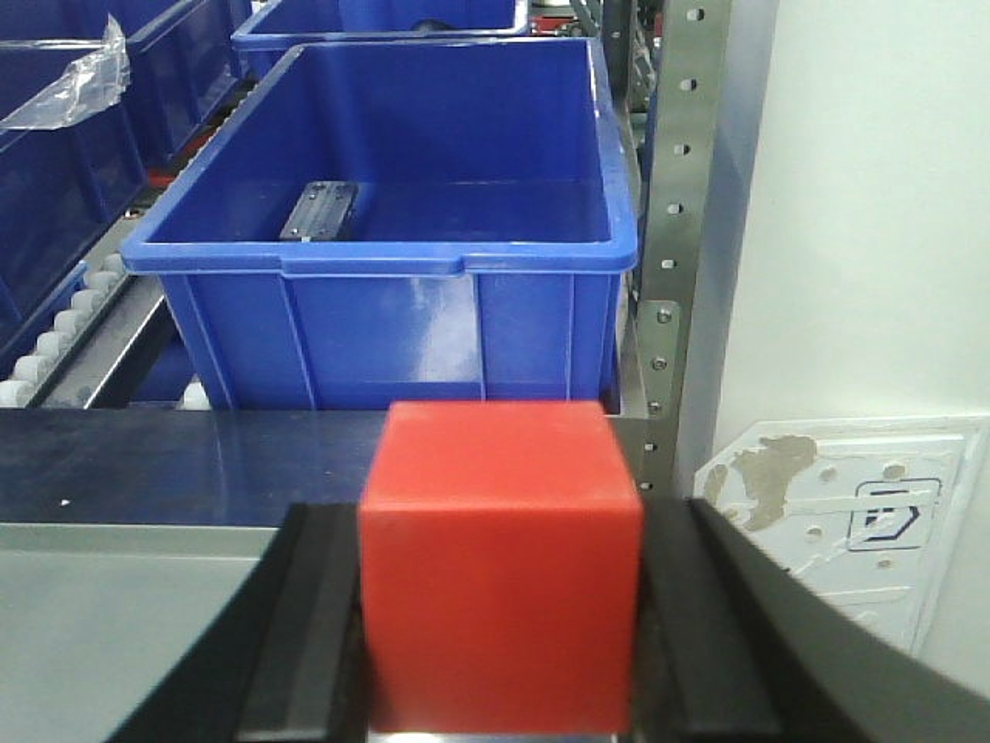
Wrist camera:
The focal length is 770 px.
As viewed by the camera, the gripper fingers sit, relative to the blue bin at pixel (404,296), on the right.
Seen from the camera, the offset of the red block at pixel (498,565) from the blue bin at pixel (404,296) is 0.06 m right, 0.06 m down and 0.42 m back.
